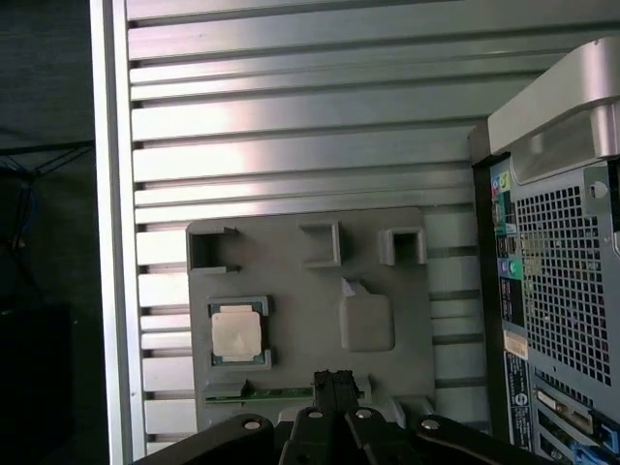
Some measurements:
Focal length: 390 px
From the viewpoint of this photo, the point at (381,135) is 36 cm away.
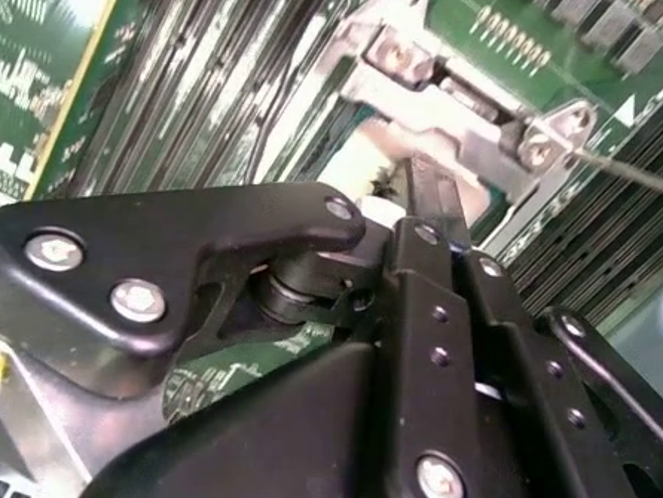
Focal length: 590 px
From the viewpoint of this photo, the point at (354,359) is 8 cm away.
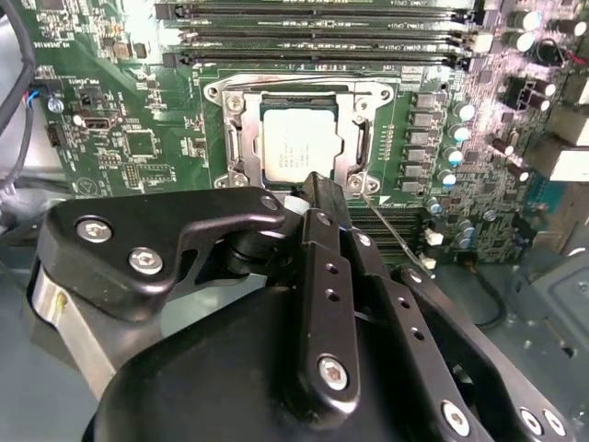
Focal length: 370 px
From the viewpoint of this photo, the point at (442,84) is 20 cm away.
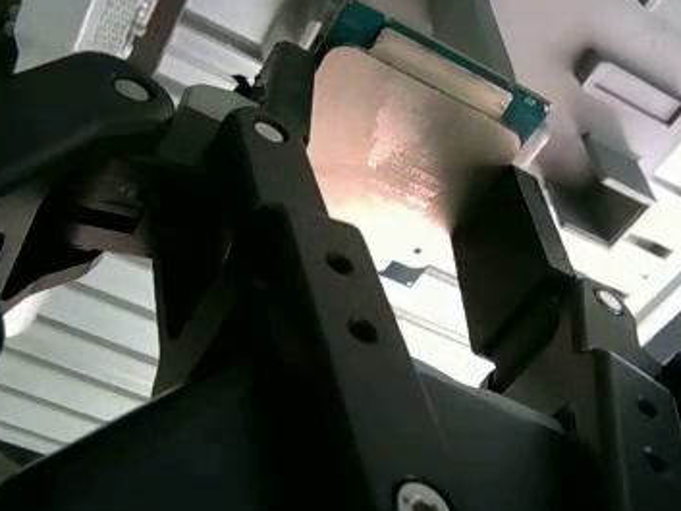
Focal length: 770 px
From the viewpoint of this photo, the point at (467,60) is 14 cm away.
